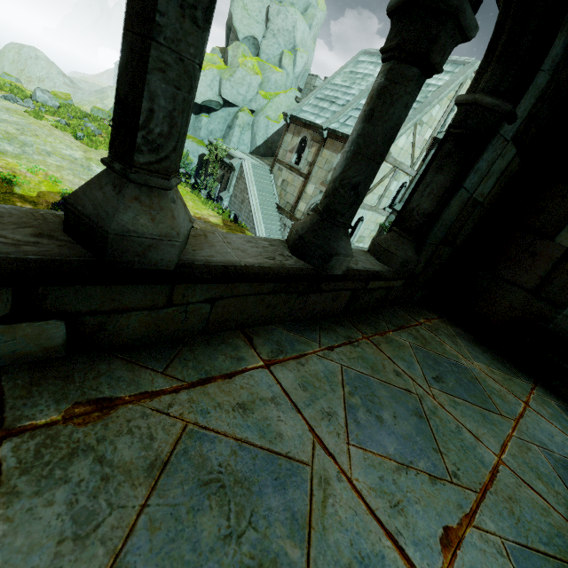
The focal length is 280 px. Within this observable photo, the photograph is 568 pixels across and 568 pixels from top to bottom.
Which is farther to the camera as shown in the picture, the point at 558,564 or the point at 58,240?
the point at 558,564

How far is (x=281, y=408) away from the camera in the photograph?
3.69ft

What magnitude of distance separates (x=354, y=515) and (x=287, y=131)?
2270cm

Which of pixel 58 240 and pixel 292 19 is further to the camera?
pixel 292 19

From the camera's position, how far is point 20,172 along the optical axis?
1238cm

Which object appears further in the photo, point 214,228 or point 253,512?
point 214,228

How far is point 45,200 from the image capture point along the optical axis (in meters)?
12.0

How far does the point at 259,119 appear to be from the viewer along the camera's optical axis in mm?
24281

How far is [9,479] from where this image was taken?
653mm

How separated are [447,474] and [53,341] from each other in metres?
1.56

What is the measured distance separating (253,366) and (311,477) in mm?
476

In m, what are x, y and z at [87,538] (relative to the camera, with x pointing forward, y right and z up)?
(0.62, -0.43, -0.56)

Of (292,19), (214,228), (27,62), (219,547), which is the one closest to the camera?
(219,547)

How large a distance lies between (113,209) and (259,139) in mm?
26882

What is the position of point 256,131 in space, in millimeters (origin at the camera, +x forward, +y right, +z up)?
(24547, -2416, 13156)

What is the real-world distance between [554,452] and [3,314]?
2.59 m

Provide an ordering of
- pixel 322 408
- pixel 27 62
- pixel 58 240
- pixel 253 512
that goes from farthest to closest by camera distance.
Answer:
1. pixel 27 62
2. pixel 322 408
3. pixel 58 240
4. pixel 253 512

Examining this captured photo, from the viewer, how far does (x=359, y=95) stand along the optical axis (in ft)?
58.4

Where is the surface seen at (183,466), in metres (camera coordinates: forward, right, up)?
(0.82, -0.29, -0.52)

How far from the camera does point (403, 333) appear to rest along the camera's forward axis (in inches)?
85.8

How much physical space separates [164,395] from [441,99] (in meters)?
19.8

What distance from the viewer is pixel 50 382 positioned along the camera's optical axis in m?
0.87

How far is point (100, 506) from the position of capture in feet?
2.21
